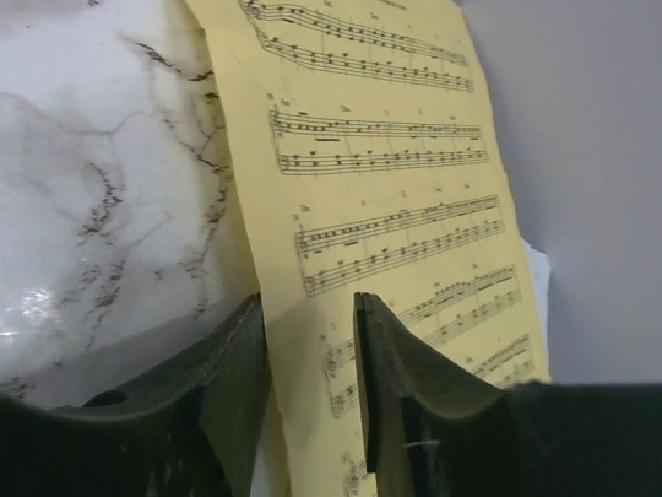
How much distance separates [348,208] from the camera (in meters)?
0.192

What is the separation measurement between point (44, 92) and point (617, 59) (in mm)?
271

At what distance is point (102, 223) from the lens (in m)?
0.125

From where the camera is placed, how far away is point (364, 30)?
0.709 feet

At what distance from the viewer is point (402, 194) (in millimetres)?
218

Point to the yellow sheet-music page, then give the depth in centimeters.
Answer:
(390, 190), 21.3 centimeters

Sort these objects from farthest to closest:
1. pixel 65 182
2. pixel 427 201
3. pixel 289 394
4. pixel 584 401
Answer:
pixel 427 201
pixel 289 394
pixel 65 182
pixel 584 401

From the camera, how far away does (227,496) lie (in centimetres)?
9.0

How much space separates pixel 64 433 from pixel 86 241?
0.295 feet

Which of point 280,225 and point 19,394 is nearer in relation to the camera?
point 19,394

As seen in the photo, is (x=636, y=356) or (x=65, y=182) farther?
(x=636, y=356)

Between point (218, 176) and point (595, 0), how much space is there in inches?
9.03

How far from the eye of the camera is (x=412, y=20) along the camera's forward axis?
0.817 feet

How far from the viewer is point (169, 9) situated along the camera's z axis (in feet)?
0.483

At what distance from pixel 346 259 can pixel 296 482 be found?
3.13 inches

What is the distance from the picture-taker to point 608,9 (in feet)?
0.815

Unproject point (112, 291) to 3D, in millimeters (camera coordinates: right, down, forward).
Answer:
(-57, 11, 124)

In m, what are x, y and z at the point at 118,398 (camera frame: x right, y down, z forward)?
(-0.033, 0.023, 0.073)
